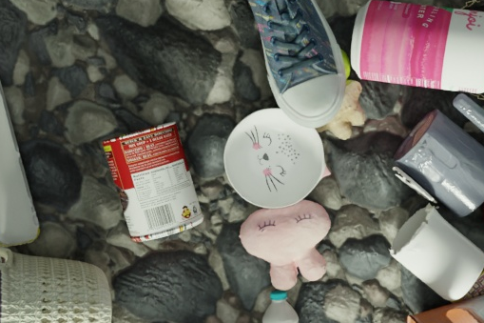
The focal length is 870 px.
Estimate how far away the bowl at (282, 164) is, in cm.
101.5
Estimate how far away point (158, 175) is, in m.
0.945
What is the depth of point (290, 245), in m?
1.010
